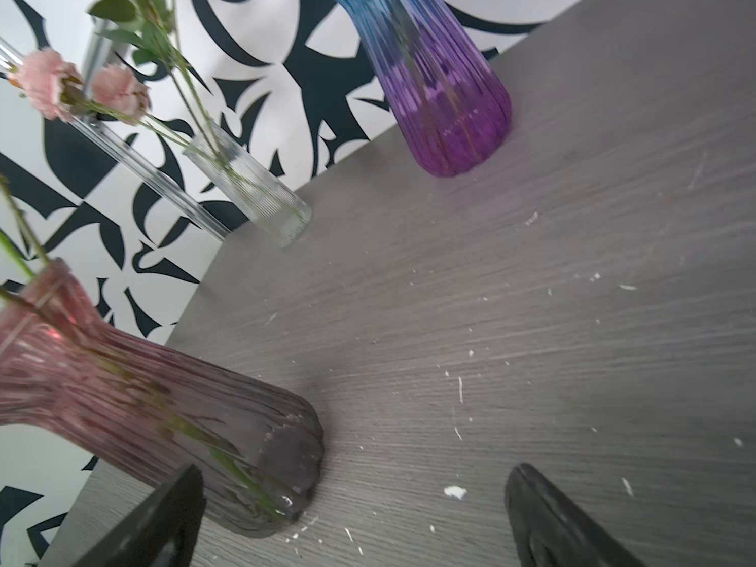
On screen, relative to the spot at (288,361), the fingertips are lower.
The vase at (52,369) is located 0.174 metres from the end effector's fingertips.
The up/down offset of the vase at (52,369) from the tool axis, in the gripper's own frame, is 0.026 metres down.
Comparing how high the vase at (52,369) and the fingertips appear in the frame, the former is higher.
